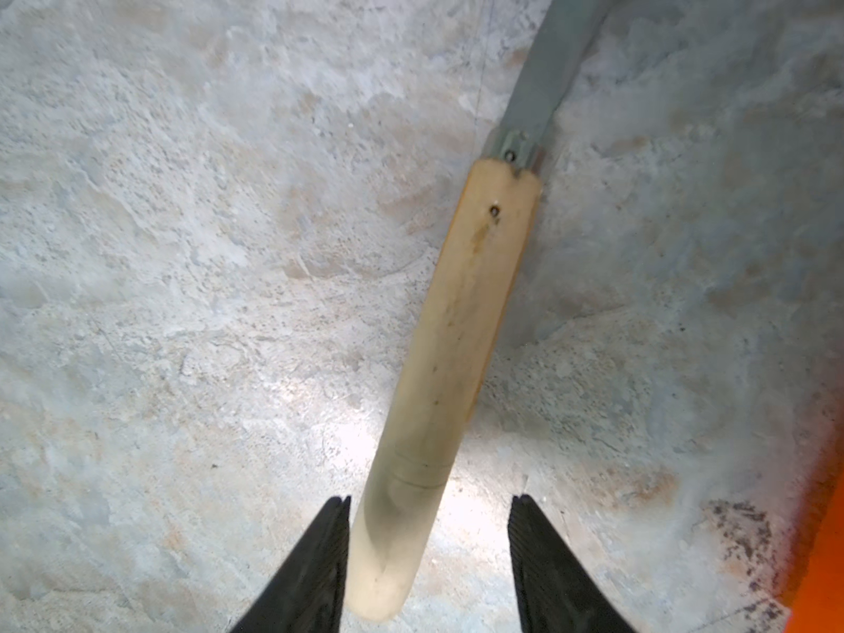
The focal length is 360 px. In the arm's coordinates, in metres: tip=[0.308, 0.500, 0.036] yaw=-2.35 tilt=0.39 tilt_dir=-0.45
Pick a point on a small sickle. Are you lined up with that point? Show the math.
Small sickle: at (454, 339)
Where the gripper would land: (426, 505)
Offset right in the picture ≈ 0.007 m
Offset up in the picture ≈ 0.044 m
Picture right, in the arm's axes = (cos(yaw), sin(yaw)) = (cos(-2.35), sin(-2.35)) = (-0.703, -0.711)
Picture up, in the arm's axes = (-sin(yaw), cos(yaw)) = (0.711, -0.703)
Move = offset right × picture right + offset up × picture up = 0.007 × (-0.703, -0.711) + 0.044 × (0.711, -0.703) = (0.026, -0.036) m
Goal = tip + move = (0.308, 0.500) + (0.026, -0.036) = (0.334, 0.464) m
Distance to move = √(0.026² + (-0.036)²) = 0.044 m
Lined up (within 0.02 m)? 0.044 ≥ 0.02, so no
